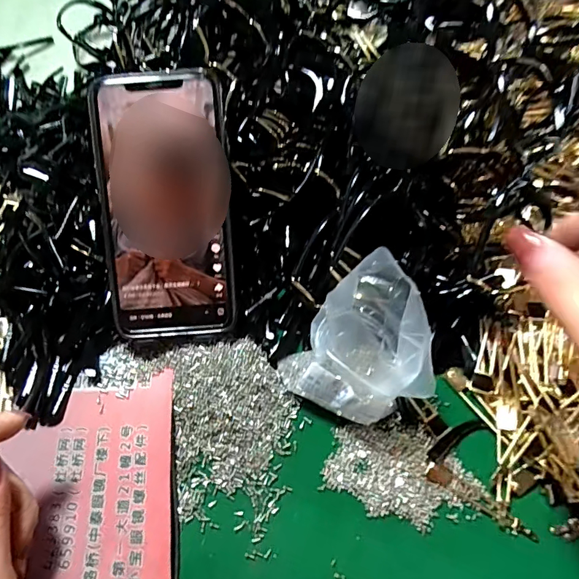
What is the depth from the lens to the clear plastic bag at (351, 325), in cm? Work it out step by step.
Edges: (296, 395), (414, 282)
Real span parallel to the image plane ≈ 9.4 cm
Span in the image = sqrt((414 - 296)^2 + (395 - 282)^2) = 163 px
Focal length ≈ 450 px
Depth = focal length * real span / span in the image = 450 * 9.4 / 163 = 26.0 cm
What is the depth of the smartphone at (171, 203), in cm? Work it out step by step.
Edges: (152, 73), (178, 337)
Real span parallel to the image plane ≈ 16.4 cm
Span in the image = sqrt((178 - 152)^2 + (337 - 73)^2) = 265 px
Depth = focal length * real span / span in the image = 450 * 16.4 / 265 = 27.8 cm
